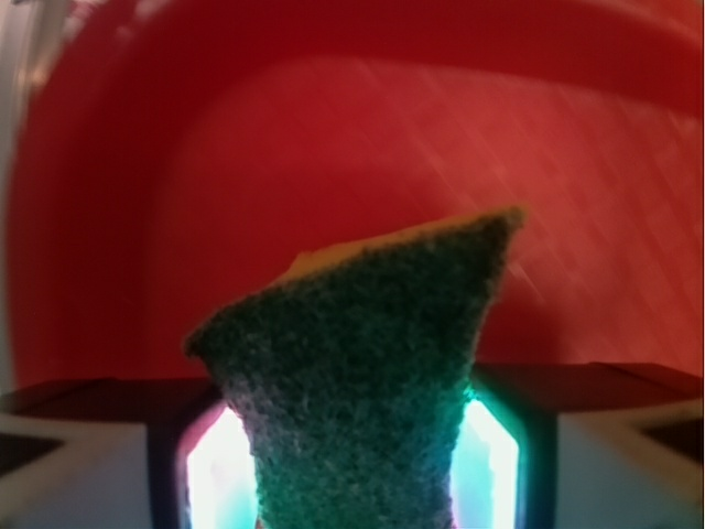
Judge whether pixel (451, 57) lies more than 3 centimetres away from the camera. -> yes
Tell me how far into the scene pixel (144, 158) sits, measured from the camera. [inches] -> 2.7 inches or so.
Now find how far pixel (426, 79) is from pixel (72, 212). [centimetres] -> That's roughly 7.0 centimetres.
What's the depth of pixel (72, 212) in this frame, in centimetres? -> It's about 6.4 centimetres away.
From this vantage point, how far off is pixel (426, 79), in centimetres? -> About 6.7 centimetres from the camera.
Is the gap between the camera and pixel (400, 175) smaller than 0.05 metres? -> no
